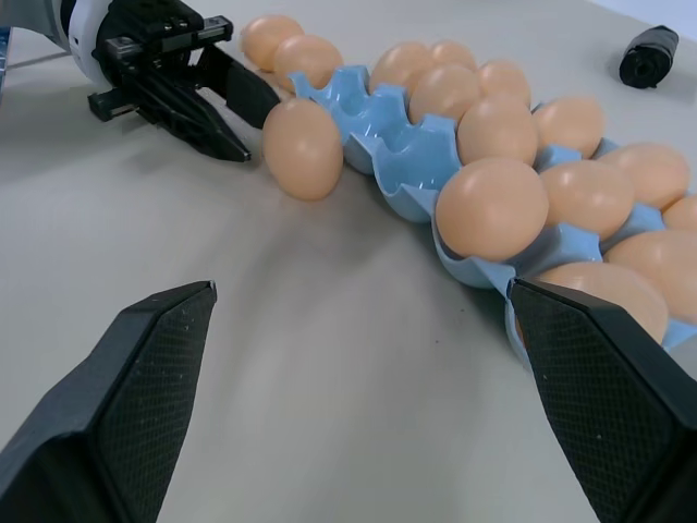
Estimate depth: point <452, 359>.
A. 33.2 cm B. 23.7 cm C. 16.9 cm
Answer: C. 16.9 cm
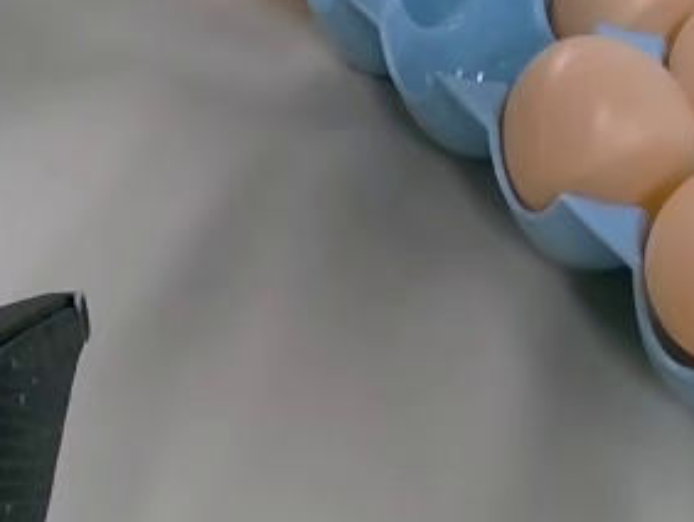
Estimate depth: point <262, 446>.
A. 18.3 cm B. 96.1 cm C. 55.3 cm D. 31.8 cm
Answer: A. 18.3 cm
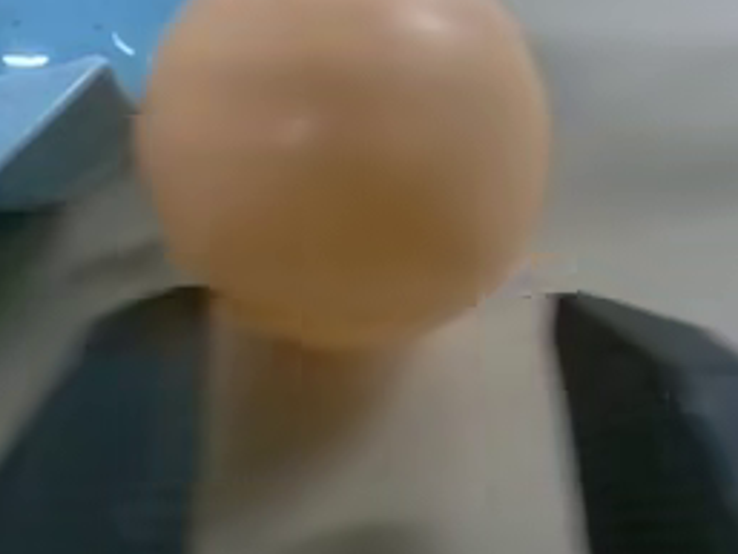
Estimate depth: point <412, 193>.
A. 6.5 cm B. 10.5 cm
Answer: B. 10.5 cm
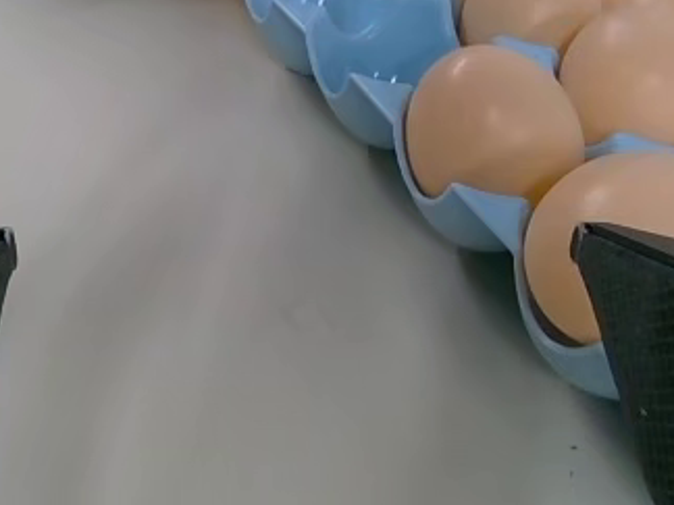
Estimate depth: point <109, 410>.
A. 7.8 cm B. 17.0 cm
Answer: B. 17.0 cm
